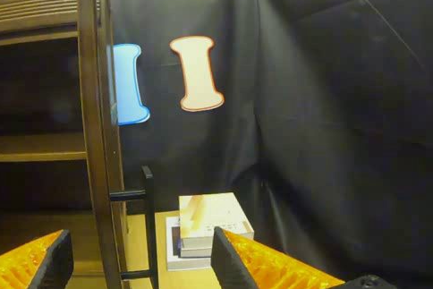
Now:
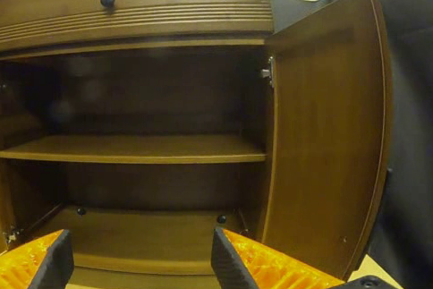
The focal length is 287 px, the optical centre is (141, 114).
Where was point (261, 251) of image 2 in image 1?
on the gripper
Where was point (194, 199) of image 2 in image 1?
[80, 198]
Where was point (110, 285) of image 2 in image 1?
hidden
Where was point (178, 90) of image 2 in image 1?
[51, 89]
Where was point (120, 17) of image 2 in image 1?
out of view
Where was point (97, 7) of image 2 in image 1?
out of view
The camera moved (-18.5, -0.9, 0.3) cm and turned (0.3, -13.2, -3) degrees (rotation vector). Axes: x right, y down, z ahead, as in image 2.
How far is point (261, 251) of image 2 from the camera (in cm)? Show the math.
In image 1: it moves with the camera, so can't triangulate
Depth ≈ 10.8 cm
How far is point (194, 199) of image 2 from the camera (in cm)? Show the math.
In image 1: (80, 198)
Lens distortion: too large to triangulate
Depth ≈ 90.6 cm
